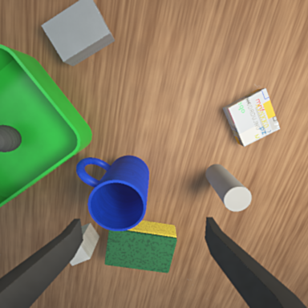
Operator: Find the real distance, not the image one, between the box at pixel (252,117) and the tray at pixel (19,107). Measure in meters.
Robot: 0.345 m.
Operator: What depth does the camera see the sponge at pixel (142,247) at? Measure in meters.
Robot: 0.299 m.
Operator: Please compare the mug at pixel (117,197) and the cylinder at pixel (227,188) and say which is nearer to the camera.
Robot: The cylinder.
